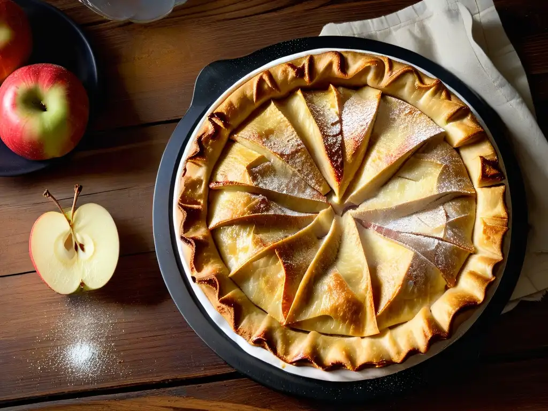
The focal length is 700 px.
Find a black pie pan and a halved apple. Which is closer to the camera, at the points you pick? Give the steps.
Black pie pan: at (276, 375), depth ~ 55.3 cm
Halved apple: at (75, 248), depth ~ 61.8 cm
Comparison: 55.3 < 61.8
Closer to the camera: black pie pan
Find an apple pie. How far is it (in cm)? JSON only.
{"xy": [342, 210], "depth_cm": 56.7}
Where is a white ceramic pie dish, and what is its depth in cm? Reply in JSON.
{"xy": [303, 368], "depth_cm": 54.1}
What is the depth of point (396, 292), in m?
0.53
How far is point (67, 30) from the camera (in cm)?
66.1
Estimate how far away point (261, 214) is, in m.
0.54
